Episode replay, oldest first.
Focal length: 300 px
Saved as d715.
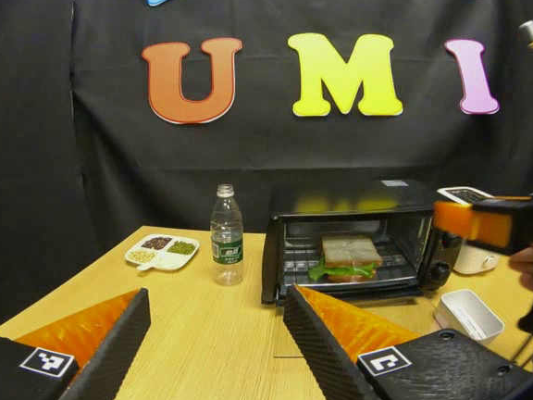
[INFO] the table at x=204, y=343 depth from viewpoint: 38 cm
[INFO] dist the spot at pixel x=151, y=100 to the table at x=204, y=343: 74 cm
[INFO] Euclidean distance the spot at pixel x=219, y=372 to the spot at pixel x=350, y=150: 70 cm
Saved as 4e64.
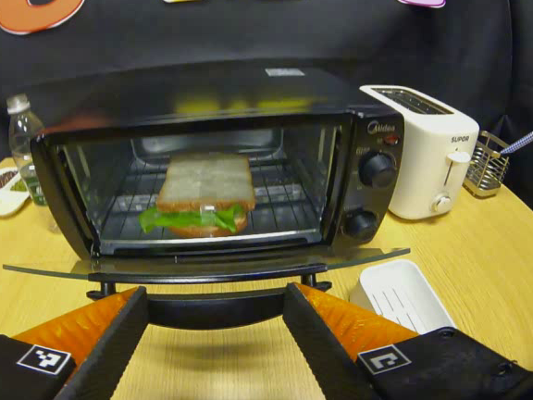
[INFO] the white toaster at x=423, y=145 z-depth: 31 cm
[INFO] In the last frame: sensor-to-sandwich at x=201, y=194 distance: 29 cm
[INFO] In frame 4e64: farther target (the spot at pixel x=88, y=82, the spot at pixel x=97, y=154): the spot at pixel x=88, y=82
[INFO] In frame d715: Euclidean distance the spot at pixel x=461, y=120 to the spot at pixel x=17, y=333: 119 cm
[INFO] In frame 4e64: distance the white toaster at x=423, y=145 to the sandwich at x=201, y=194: 26 cm
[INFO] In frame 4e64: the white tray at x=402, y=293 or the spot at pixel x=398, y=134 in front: the spot at pixel x=398, y=134
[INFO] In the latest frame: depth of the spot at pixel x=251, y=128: 22 cm
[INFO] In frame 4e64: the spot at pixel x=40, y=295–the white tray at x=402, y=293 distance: 40 cm
